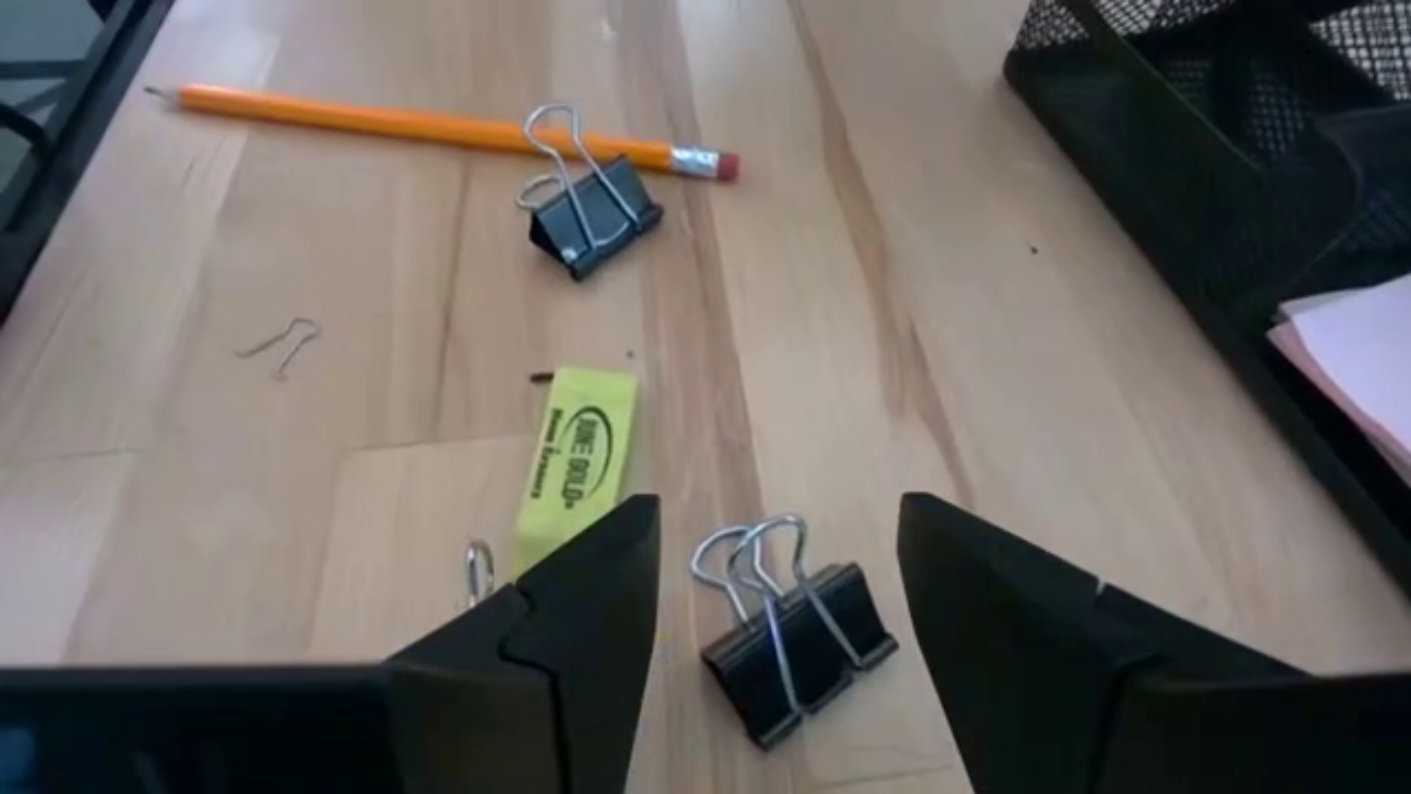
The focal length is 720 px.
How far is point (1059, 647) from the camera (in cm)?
6.4
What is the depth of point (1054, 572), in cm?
7.5
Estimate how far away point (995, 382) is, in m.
0.175
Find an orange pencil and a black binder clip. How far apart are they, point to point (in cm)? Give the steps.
Orange pencil: at (708, 164), depth: about 20.7 cm
Black binder clip: at (785, 660), depth: about 13.2 cm
Offset in the image plane: about 11.7 cm
Depth offset = 20.7 - 13.2 = 7.5 cm
Distance = sqrt(offset in the image plane^2 + depth offset^2) = sqrt(11.7^2 + 7.5^2) = 13.9 cm
